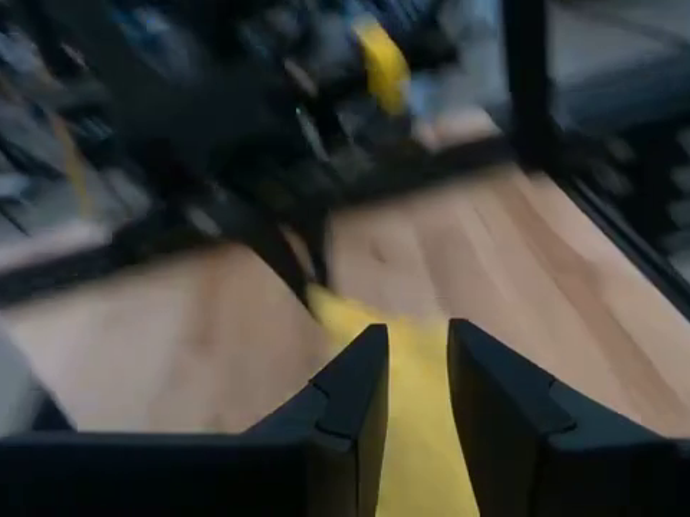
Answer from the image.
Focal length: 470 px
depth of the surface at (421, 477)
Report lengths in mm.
239mm
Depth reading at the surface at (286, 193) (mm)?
260mm
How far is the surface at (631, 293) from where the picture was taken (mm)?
296mm
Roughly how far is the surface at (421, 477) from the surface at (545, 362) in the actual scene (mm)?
103mm
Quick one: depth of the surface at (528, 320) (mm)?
305mm
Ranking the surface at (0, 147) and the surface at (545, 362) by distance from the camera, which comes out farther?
The surface at (0, 147)
